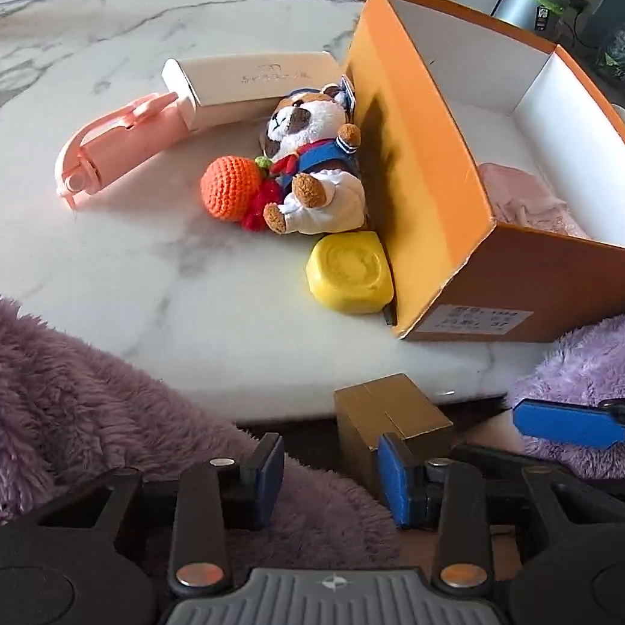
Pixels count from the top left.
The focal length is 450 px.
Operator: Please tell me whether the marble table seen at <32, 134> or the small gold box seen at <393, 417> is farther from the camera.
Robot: marble table
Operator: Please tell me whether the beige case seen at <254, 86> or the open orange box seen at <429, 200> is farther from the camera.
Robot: beige case
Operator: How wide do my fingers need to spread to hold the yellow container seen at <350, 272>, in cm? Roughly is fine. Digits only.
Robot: 5
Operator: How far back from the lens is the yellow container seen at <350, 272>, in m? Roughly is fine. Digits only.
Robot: 0.27
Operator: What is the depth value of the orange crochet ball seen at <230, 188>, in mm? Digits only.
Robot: 253
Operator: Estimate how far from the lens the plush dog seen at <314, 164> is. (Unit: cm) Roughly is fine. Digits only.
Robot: 25
